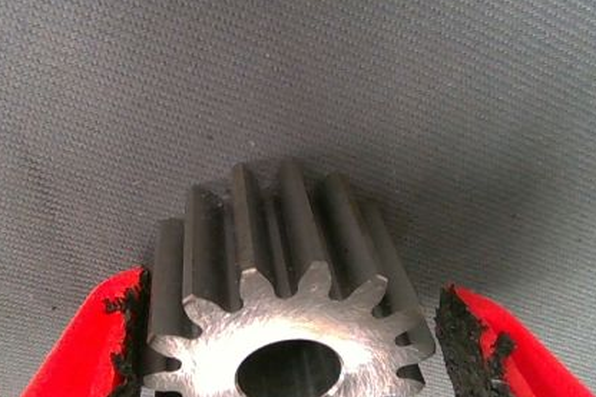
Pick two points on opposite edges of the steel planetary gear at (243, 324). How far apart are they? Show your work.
Actual size ≈ 3.9 cm
Edge pixels: (148, 363), (399, 262)
Apparent size = sqrt((399 - 148)^2 + (363 - 262)^2) = 271 px
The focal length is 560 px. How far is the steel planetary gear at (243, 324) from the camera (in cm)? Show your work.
Distance = focal length * actual size / apparent size = 560 * 3.9 / 271 = 8.1 cm
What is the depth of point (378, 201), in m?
0.09
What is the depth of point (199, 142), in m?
0.09
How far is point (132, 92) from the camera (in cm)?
8.0
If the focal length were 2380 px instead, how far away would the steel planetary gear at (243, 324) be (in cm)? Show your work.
Distance = focal length * actual size / apparent size = 2380 * 3.9 / 271 = 34.3 cm
